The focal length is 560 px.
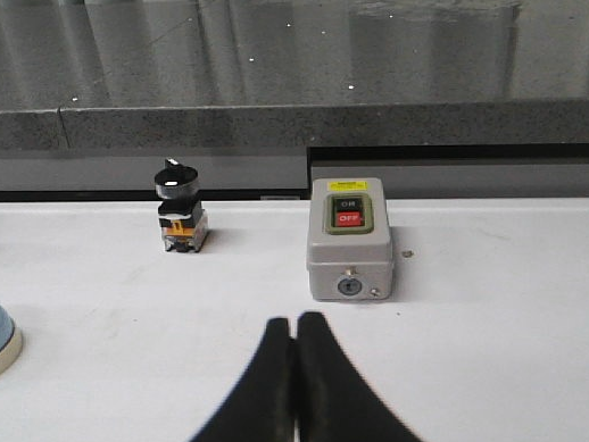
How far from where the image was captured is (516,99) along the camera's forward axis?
46.3 cm

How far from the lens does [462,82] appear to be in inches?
20.27

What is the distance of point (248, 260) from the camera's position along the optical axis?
0.451 meters

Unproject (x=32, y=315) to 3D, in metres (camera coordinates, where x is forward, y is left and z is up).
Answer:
(0.405, 0.188, -0.067)

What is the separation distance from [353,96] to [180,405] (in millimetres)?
298

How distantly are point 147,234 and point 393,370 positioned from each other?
256 millimetres

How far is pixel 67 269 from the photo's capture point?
17.85 inches

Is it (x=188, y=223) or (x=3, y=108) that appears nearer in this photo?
(x=188, y=223)

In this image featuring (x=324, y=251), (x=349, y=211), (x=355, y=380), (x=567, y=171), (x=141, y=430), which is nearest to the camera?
(x=355, y=380)

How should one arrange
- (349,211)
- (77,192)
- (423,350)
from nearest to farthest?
(423,350) < (349,211) < (77,192)

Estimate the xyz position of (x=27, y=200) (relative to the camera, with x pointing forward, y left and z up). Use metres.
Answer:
(0.573, 0.272, 0.021)

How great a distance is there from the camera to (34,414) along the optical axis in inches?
12.88

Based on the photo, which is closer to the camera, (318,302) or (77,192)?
(318,302)

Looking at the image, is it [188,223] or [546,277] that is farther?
[188,223]

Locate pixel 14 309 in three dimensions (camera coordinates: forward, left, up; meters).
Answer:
(0.413, 0.205, -0.065)

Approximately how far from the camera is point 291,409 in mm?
81

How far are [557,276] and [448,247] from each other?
81mm

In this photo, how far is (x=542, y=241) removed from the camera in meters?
0.453

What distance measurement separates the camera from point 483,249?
1.465 ft

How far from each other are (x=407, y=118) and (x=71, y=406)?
1.089 feet

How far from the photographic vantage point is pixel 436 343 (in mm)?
359

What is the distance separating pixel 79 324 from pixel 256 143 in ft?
0.696

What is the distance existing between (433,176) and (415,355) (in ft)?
0.706
